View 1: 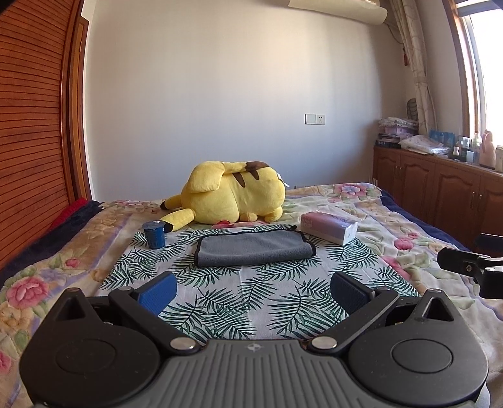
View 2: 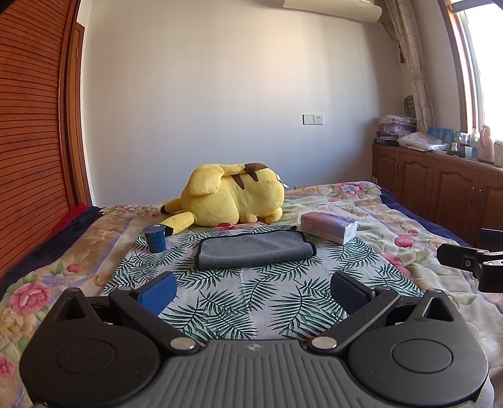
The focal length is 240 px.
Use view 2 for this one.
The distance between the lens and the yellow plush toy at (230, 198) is 85.9 cm.
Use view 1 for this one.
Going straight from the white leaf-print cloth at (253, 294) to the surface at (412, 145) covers 166.7 cm.
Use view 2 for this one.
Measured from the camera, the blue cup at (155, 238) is 62.2 cm away.
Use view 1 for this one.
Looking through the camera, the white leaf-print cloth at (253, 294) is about 44.5 cm away.
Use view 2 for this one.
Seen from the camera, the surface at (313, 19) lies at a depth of 156.5 cm.
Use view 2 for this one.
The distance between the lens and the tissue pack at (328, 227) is 65.4 cm.
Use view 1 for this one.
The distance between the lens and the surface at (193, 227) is 80.6 cm.
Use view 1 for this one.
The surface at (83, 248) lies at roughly 59.5 cm from the camera.
